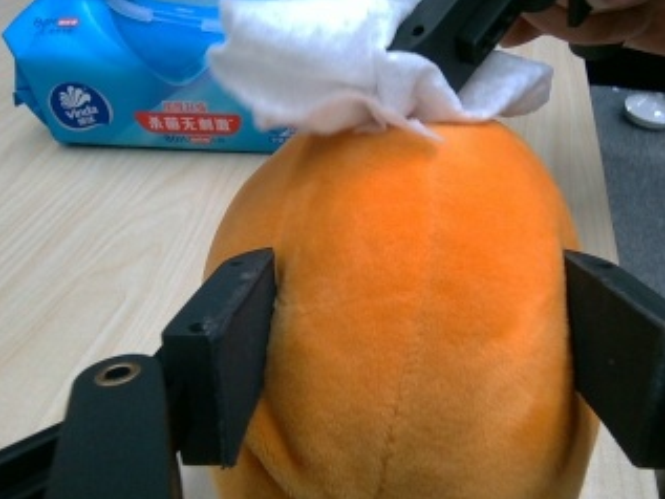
Between the spot at (592, 158) and the spot at (489, 263), the greater distance from the camera belongs to the spot at (592, 158).
Measured from the camera, the closer of the spot at (401, 474) and the spot at (376, 128) is the spot at (401, 474).
The distance separating the spot at (376, 128) and the spot at (489, 263) is roughly 3.5 centimetres.
The spot at (387, 479) sits 7.1 centimetres from the camera.
